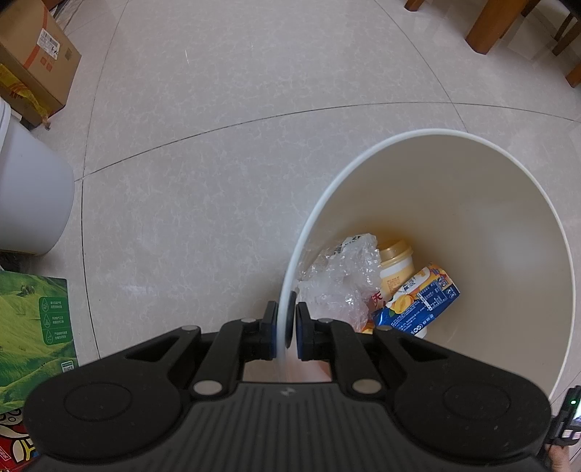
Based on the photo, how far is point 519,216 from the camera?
161 millimetres

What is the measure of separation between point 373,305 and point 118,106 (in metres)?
0.587

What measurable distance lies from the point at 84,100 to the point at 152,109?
24.1 cm

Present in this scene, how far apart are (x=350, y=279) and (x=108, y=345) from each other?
0.397 metres

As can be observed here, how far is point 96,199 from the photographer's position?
38.7cm

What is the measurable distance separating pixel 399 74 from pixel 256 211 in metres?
0.418

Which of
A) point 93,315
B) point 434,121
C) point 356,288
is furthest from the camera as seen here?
point 434,121

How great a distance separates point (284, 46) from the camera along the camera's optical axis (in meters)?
0.452

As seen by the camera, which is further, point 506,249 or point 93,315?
point 93,315

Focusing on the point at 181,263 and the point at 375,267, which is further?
the point at 181,263

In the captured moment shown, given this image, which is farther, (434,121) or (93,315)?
(434,121)

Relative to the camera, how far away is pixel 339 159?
407 mm

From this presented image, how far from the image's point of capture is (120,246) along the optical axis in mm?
375

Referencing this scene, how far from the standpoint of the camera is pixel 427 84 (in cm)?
44.8

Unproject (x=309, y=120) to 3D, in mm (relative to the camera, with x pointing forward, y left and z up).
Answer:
(418, -30, 203)

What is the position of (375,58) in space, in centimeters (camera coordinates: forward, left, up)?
(45.5, -17.9, 39.2)

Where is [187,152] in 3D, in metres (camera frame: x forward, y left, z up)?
(0.403, 0.172, 0.148)

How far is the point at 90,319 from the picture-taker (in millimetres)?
353

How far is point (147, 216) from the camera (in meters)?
0.384

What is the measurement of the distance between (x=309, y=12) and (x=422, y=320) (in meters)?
0.693

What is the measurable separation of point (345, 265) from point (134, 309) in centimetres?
32.3

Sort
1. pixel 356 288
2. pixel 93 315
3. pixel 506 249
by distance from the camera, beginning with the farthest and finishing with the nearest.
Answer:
pixel 93 315
pixel 356 288
pixel 506 249

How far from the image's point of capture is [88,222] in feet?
1.249
